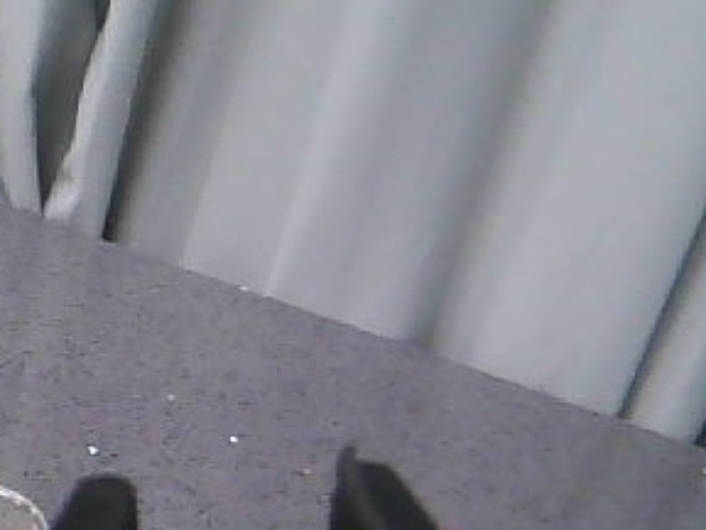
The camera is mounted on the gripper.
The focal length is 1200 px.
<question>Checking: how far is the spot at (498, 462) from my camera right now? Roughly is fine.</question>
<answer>27 in</answer>
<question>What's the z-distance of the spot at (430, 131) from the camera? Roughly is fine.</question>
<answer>28 in</answer>
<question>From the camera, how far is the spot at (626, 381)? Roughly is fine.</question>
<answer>30 in</answer>
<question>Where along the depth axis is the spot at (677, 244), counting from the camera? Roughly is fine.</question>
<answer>28 in</answer>
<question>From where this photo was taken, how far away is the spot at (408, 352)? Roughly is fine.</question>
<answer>30 in</answer>
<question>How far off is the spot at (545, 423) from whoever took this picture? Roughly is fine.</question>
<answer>29 in</answer>
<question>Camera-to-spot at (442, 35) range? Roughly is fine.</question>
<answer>27 in</answer>
